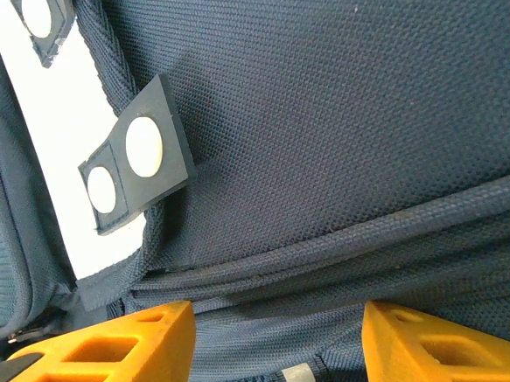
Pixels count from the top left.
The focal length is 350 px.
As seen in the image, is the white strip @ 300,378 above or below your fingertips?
The white strip @ 300,378 appears below the fingertips in the image.
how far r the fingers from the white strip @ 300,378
Looks like 0.020 metres.
